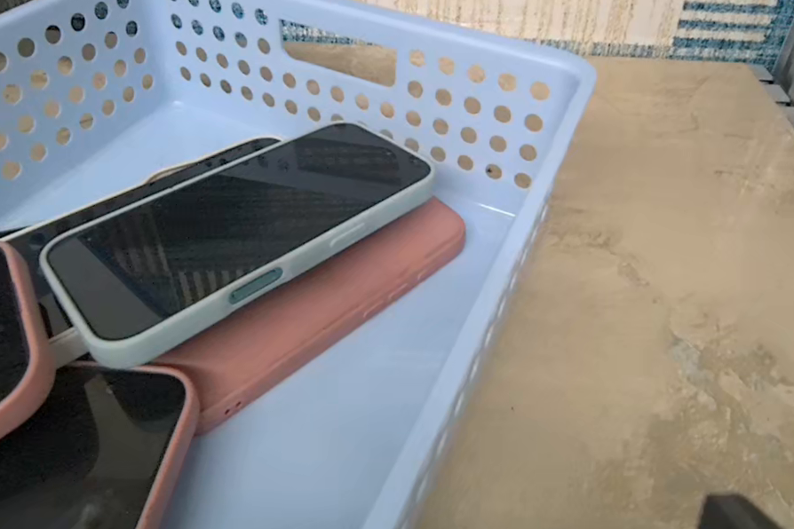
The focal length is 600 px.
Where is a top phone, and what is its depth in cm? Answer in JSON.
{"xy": [148, 273], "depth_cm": 22.3}
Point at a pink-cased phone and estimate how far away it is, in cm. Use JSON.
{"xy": [237, 359], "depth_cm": 22.4}
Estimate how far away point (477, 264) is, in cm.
27.9
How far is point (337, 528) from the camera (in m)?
0.192
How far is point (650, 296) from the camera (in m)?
0.273
